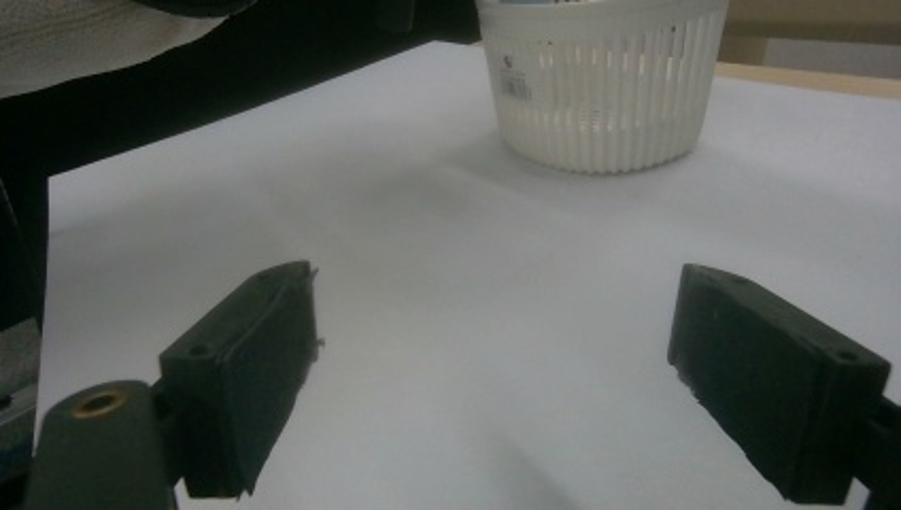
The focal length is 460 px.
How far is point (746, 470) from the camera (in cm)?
14.3
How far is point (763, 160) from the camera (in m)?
0.278
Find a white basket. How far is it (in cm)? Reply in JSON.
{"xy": [602, 62], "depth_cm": 25.5}
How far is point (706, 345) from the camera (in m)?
0.085
